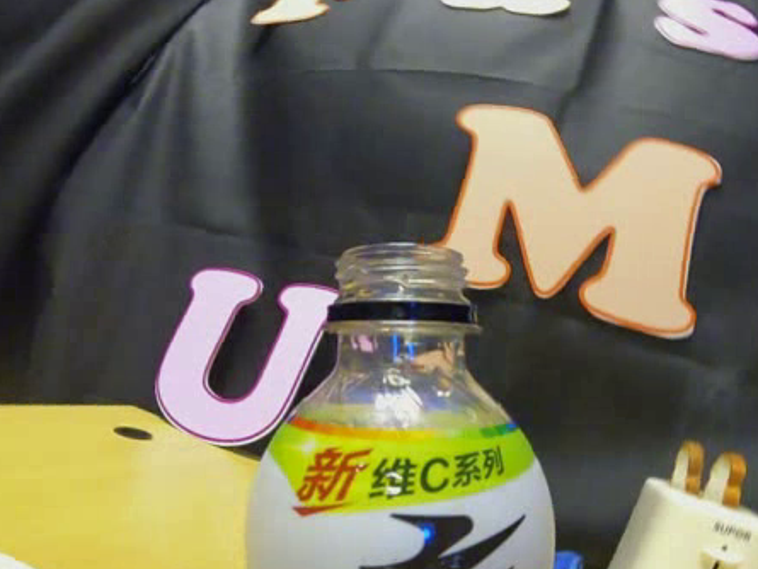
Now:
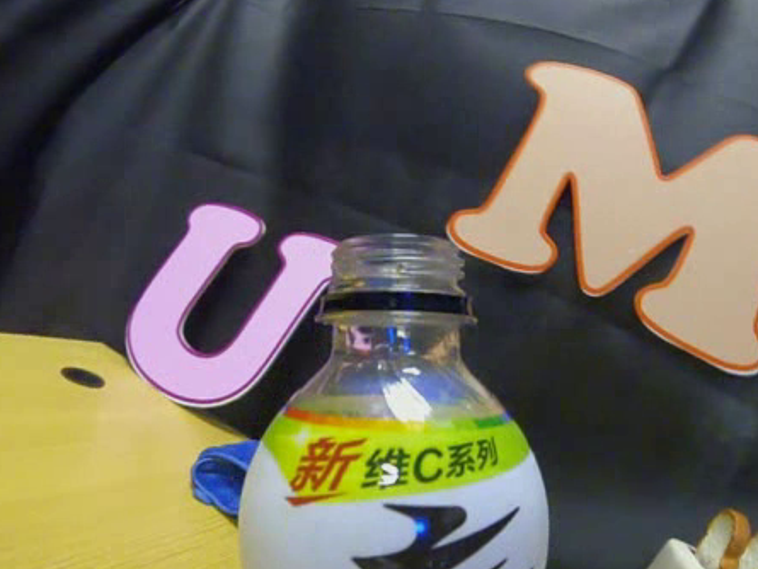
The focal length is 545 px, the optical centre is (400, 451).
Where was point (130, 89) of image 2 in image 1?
[111, 173]
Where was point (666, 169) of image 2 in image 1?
[584, 182]
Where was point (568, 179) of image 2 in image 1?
[507, 205]
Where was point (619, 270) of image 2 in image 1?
[561, 272]
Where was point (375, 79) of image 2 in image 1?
[327, 140]
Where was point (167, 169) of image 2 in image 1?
[162, 241]
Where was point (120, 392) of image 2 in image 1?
[166, 442]
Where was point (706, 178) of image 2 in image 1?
[617, 182]
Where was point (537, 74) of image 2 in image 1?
[466, 118]
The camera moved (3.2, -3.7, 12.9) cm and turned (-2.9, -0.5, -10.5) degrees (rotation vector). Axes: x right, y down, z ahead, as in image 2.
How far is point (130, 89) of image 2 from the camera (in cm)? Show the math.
Match in image 1: (111, 173)
Lens distortion: too large to triangulate
Depth by eye: about 59.9 cm
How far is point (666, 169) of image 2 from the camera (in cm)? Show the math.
Match in image 1: (584, 182)
Lens distortion: too large to triangulate
Depth by eye: about 51.6 cm
